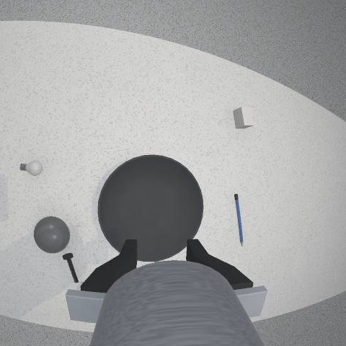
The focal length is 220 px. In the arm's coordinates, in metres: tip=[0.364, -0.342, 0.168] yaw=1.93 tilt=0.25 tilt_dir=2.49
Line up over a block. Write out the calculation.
Block: pixel (243, 117)
Where the gripper would land: (127, 210)
Error right in the picture ≈ 0.225 m
Error up in the picture ≈ 0.178 m
Picture right, in the arm's axes = (cos(yaw), sin(yaw)) = (cos(1.93), sin(1.93)) = (-0.352, 0.936)
Picture up, in the arm's axes = (-sin(yaw), cos(yaw)) = (-0.936, -0.352)
Move = error right × picture right + error up × picture up = 0.225 × (-0.352, 0.936) + 0.178 × (-0.936, -0.352) = (-0.246, 0.148) m
Target = tip + move = (0.364, -0.342) + (-0.246, 0.148) = (0.118, -0.194) m
Distance to move = √((-0.246)² + 0.148²) = 0.287 m
Lined up to begin with (within 0.02 m)? 0.287 ≥ 0.02, so no
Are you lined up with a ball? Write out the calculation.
Ball: pixel (51, 234)
Where the gripper would land: (127, 210)
Error right in the picture ≈ -0.123 m
Error up in the picture ≈ -0.030 m
Picture right, in the arm's axes = (cos(yaw), sin(yaw)) = (cos(1.93), sin(1.93)) = (-0.352, 0.936)
Picture up, in the arm's axes = (-sin(yaw), cos(yaw)) = (-0.936, -0.352)
Move = error right × picture right + error up × picture up = -0.123 × (-0.352, 0.936) + (-0.030) × (-0.936, -0.352) = (0.071, -0.105) m
Target = tip + move = (0.364, -0.342) + (0.071, -0.105) = (0.435, -0.447) m
Distance to move = √(0.071² + (-0.105)²) = 0.127 m
Lined up (within 0.02 m)? 0.127 ≥ 0.02, so no
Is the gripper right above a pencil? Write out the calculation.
Pencil: pixel (238, 218)
Where the gripper would land: (127, 210)
Error right in the picture ≈ 0.229 m
Error up in the picture ≈ -0.026 m
Picture right, in the arm's axes = (cos(yaw), sin(yaw)) = (cos(1.93), sin(1.93)) = (-0.352, 0.936)
Picture up, in the arm's axes = (-sin(yaw), cos(yaw)) = (-0.936, -0.352)
Move = error right × picture right + error up × picture up = 0.229 × (-0.352, 0.936) + (-0.026) × (-0.936, -0.352) = (-0.056, 0.223) m
Target = tip + move = (0.364, -0.342) + (-0.056, 0.223) = (0.308, -0.119) m
Distance to move = √((-0.056)² + 0.223²) = 0.230 m
Lined up (within 0.02 m)? 0.230 ≥ 0.02, so no
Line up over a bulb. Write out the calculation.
Bulb: pixel (32, 168)
Where the gripper would land: (127, 210)
Error right in the picture ≈ -0.162 m
Error up in the picture ≈ 0.072 m
Picture right, in the arm's axes = (cos(yaw), sin(yaw)) = (cos(1.93), sin(1.93)) = (-0.352, 0.936)
Picture up, in the arm's axes = (-sin(yaw), cos(yaw)) = (-0.936, -0.352)
Move = error right × picture right + error up × picture up = -0.162 × (-0.352, 0.936) + 0.072 × (-0.936, -0.352) = (-0.010, -0.177) m
Target = tip + move = (0.364, -0.342) + (-0.010, -0.177) = (0.354, -0.519) m
Distance to move = √((-0.010)² + (-0.177)²) = 0.177 m
Lined up to begin with (within 0.02 m)? 0.177 ≥ 0.02, so no
